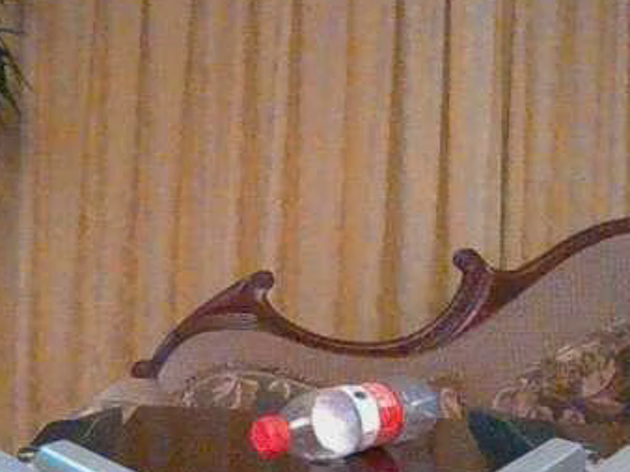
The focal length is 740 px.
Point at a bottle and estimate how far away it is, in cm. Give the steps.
Position in the image: (325, 424)
Edges: (335, 387), (352, 452)
Size in pixels = √((352 - 335)² + (452 - 387)²) = 67 px
True size ≈ 6.0 cm
Distance from the camera = focal length · true size / size in pixels = 740 · 6.0 / 67 = 66.3 cm
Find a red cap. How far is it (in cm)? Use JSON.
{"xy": [271, 430], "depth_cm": 62.5}
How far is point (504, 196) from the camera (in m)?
2.526
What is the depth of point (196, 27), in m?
2.521
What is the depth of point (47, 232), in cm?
255.1
